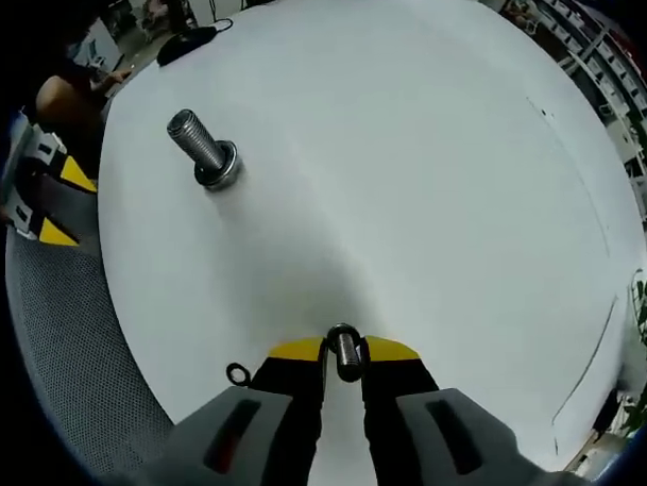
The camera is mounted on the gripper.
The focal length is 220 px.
Depth check: is the stud near column 198, row 148 in front of the point at column 392, row 306 from the camera's point of view? Answer: Yep.
Range to the point at column 196, row 154, in millimeters? Answer: 116
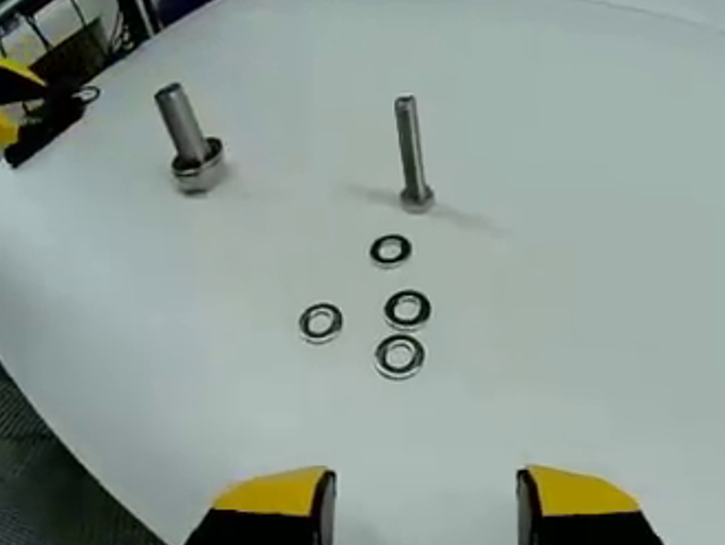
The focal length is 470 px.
Depth check: is the thin threaded stud near column 413, row 155 in front of the point at column 157, row 40 from the camera's point of view? Answer: Yep.
Range to the point at column 426, row 230, in millimeters? Answer: 222
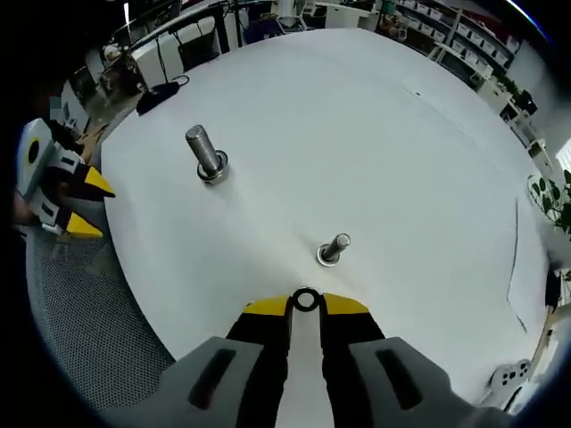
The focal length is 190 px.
Depth check: is the thicker bolt near column 207, row 153 in front of the point at column 434, row 214 from the camera's point of view? Answer: Yep.
Range to the point at column 359, row 135, in millimeters? Answer: 225
